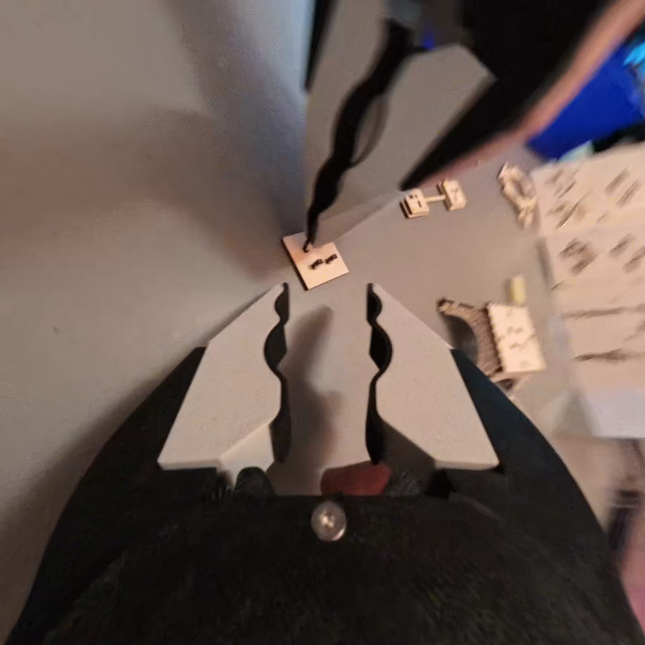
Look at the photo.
Operator: The point at (62, 377): less than 7.8 cm from camera? (yes/no)
Robot: No.
Operator: Would the point at (84, 457) be farther from the viewpoint than the point at (205, 242)? (yes/no)
Robot: No.
Operator: Give me the difference in range between the point at (172, 46) and the point at (12, 378), the first being farther.
Robot: by 5.7 cm
Operator: So how far away from us is the point at (318, 431) in this picture?
Robot: 15.0 cm or so.
Operator: How far apart, point to point, are the point at (172, 46) and the point at (232, 387)?
Robot: That's roughly 19.4 cm.
Operator: Depth to the point at (232, 387), please.
Robot: It's roughly 8.0 cm from the lens.
Operator: Calculate the distance from the point at (318, 431) to the point at (62, 377).
Robot: About 10.5 cm, straight-line.
